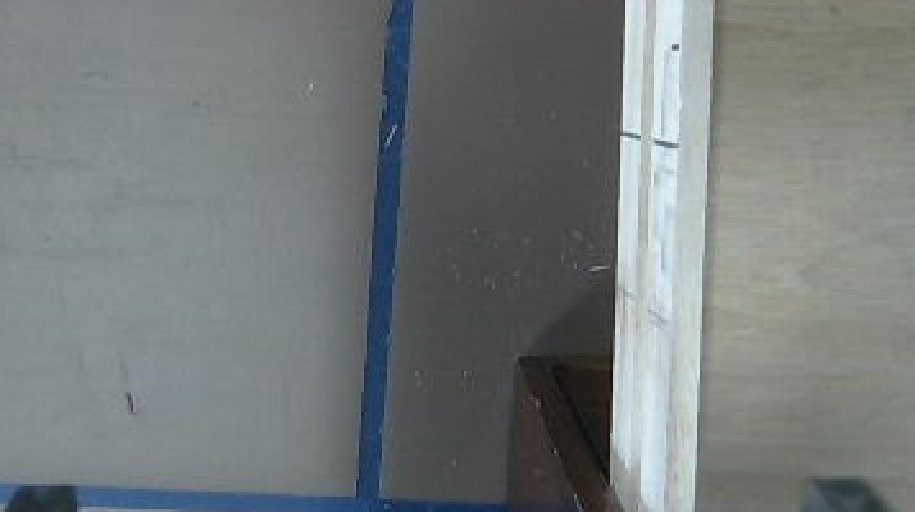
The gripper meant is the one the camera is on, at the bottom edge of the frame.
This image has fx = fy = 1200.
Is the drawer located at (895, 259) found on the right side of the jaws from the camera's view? yes
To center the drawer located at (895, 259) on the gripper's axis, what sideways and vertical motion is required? right by 15.0 cm and down by 2.1 cm
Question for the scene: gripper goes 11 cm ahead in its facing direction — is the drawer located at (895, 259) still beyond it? yes
